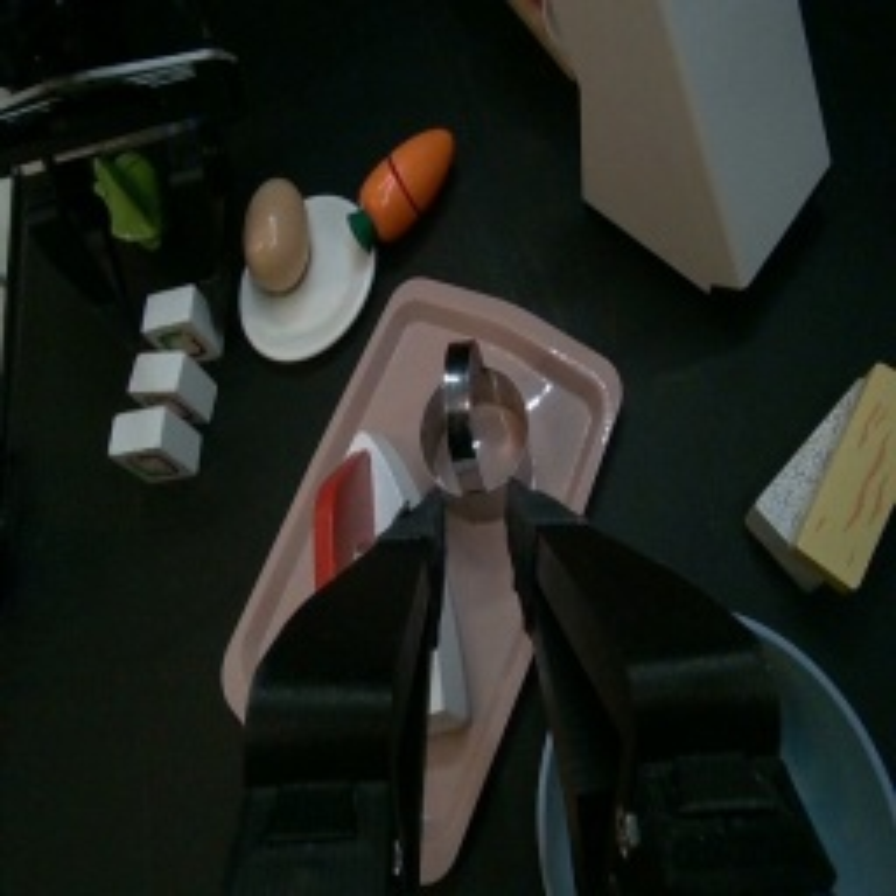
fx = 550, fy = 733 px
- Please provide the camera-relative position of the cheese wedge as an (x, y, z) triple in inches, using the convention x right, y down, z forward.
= (6.6, 0.5, 9.4)
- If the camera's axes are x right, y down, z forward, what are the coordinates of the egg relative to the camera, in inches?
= (-5.0, -4.5, 15.6)
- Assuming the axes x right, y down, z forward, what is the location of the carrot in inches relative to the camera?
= (-1.2, -5.8, 15.3)
